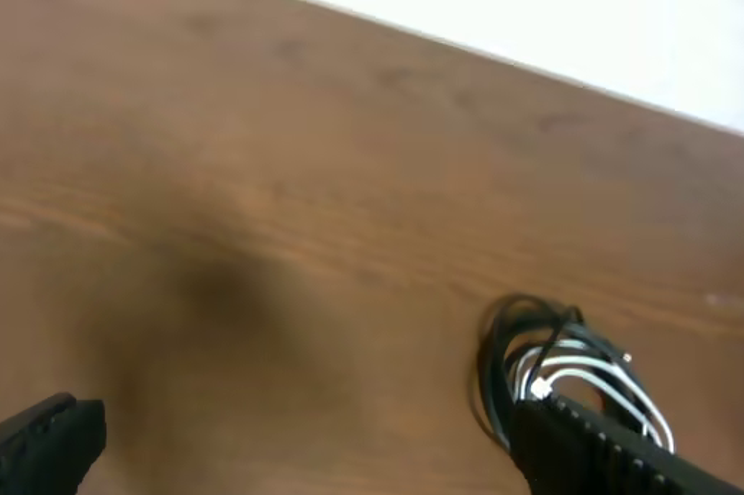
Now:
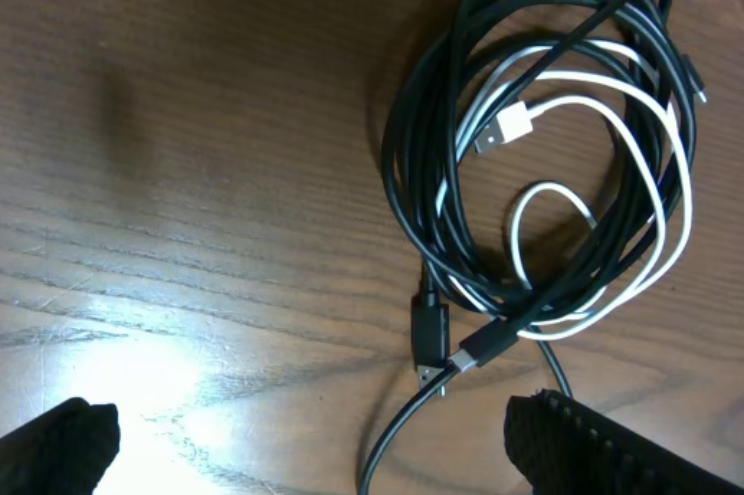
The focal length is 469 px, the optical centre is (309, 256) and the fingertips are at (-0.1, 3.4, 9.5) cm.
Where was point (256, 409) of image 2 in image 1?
out of view
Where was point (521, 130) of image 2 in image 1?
[546, 391]
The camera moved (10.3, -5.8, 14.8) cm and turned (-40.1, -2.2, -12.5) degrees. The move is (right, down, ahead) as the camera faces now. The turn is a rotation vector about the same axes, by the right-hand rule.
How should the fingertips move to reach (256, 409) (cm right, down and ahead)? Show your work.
In image 1: out of view, so can't triangulate
Depth ≈ 19.5 cm
Right of the camera = (x - centre x) × depth / focal length = (256 - 309) × 19.5 / 469 = -2.2 cm
Down from the camera = (y - centre y) × depth / focal length = (409 - 256) × 19.5 / 469 = 6.4 cm
From the fingertips = (right, down, depth) - fingertips = (-2.2, 6.4, 19.5) - (-0.1, 3.4, 9.5) = (-2.1, 3.0, 10.0) cm
Is that point where the fingertips would close? no
